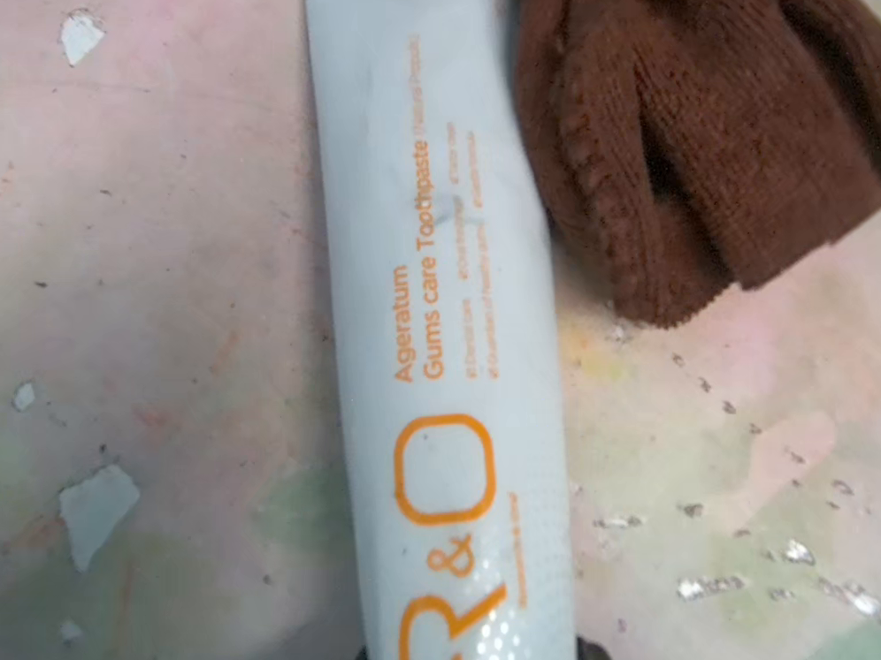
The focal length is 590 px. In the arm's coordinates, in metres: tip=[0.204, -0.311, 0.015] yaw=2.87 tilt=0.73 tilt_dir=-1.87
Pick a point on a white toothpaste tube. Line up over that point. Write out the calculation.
White toothpaste tube: pixel (440, 261)
Going straight down, the gripper lands at: (485, 638)
Offset right in the image ≈ -0.007 m
Offset up in the image ≈ 0.054 m
Image right, in the arm's axes = (cos(yaw), sin(yaw)) = (cos(2.87), sin(2.87)) = (-0.963, 0.268)
Image up, in the arm's axes = (-sin(yaw), cos(yaw)) = (-0.268, -0.963)
Move = offset right · image right + offset up · image up = -0.007 · (-0.963, 0.268) + 0.054 · (-0.268, -0.963) = (-0.008, -0.054) m
Goal = tip + move = (0.204, -0.311) + (-0.008, -0.054) = (0.196, -0.365) m
Length of the move = √((-0.008)² + (-0.054)²) = 0.055 m
Lined up already (within 0.02 m)? 0.055 ≥ 0.02, so no
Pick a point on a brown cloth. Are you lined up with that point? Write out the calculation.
Brown cloth: pixel (689, 71)
Going straight down, the gripper lands at: (485, 638)
Offset right in the image ≈ 0.034 m
Offset up in the image ≈ 0.083 m
Image right, in the arm's axes = (cos(yaw), sin(yaw)) = (cos(2.87), sin(2.87)) = (-0.963, 0.268)
Image up, in the arm's axes = (-sin(yaw), cos(yaw)) = (-0.268, -0.963)
Move = offset right · image right + offset up · image up = 0.034 · (-0.963, 0.268) + 0.083 · (-0.268, -0.963) = (-0.055, -0.071) m
Goal = tip + move = (0.204, -0.311) + (-0.055, -0.071) = (0.149, -0.382) m
Length of the move = √((-0.055)² + (-0.071)²) = 0.090 m
Lined up (within 0.02 m)? 0.090 ≥ 0.02, so no
